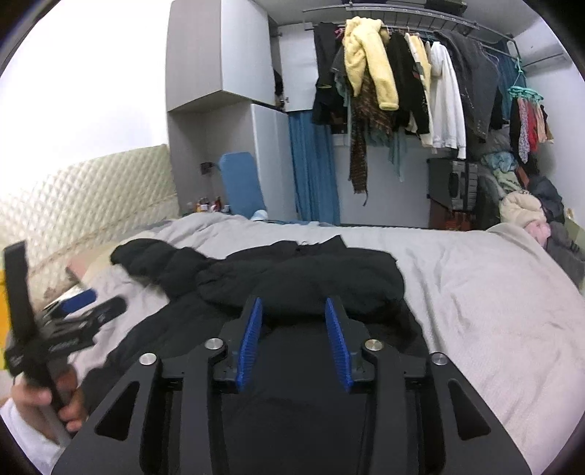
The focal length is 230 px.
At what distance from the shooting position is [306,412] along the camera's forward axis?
210 millimetres

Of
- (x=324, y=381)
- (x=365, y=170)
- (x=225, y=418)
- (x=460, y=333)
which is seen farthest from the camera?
(x=365, y=170)

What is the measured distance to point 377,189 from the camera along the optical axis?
213.1 cm

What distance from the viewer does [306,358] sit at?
11.74 inches

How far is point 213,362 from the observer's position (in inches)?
2.55

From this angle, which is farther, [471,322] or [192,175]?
[192,175]

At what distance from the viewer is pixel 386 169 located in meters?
2.018

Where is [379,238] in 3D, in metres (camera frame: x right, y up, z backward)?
(0.321, 0.021, -0.770)

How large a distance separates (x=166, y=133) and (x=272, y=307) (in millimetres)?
1379

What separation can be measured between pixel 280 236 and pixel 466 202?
1533 millimetres

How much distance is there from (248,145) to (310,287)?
133.6cm

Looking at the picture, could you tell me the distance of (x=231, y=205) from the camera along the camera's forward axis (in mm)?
1215

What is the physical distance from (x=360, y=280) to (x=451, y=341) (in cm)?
21.7

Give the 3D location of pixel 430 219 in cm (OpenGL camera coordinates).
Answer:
(144.3, 25.3, -199.7)

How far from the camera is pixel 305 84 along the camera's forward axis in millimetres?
1728

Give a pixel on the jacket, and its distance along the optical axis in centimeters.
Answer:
[304,278], 40.3 centimeters

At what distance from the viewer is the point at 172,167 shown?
1.261m

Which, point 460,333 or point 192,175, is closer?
point 460,333
